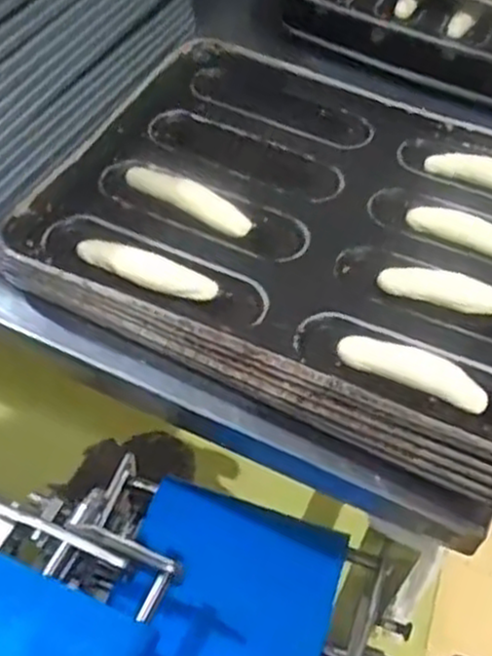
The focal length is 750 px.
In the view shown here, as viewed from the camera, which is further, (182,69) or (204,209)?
(182,69)

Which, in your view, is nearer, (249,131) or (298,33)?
(249,131)

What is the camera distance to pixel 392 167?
2.587 ft

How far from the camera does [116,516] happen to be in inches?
31.47

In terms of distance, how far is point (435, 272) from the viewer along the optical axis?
67.6 cm

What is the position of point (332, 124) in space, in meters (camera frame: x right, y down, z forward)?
(0.098, -0.231, 0.832)

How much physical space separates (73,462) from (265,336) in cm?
111.7

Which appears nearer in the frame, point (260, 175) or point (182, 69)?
point (260, 175)

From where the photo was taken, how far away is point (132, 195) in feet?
2.440

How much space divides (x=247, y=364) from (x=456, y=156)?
0.342 meters

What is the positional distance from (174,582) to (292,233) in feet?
1.139

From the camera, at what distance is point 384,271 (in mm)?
680

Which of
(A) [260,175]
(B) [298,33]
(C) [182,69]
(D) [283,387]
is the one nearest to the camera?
(D) [283,387]

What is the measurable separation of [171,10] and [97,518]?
580 millimetres

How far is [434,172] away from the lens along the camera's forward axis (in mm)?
782

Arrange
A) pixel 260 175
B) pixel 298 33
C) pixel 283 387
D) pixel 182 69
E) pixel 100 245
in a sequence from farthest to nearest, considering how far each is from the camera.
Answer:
pixel 298 33 > pixel 182 69 > pixel 260 175 > pixel 100 245 > pixel 283 387

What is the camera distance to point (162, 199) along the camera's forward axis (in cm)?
74.0

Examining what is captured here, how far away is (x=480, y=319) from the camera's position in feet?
2.133

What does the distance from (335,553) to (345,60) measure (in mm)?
628

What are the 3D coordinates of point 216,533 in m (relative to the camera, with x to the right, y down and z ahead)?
(-0.027, 0.202, 0.769)

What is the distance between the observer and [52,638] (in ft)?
2.205

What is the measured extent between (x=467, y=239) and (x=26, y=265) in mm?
405

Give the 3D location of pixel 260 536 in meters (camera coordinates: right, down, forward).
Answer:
(0.017, 0.206, 0.768)
